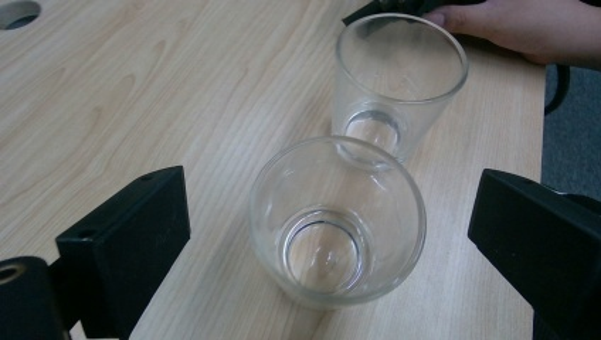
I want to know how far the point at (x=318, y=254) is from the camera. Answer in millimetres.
199 millimetres
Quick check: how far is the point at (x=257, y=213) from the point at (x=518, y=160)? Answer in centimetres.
21.6 centimetres
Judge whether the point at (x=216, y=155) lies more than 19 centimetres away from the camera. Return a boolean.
True
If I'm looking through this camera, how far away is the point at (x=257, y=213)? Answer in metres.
0.132 metres
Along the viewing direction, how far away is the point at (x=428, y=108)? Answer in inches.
6.4 inches
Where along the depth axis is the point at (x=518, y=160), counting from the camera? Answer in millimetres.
237 millimetres
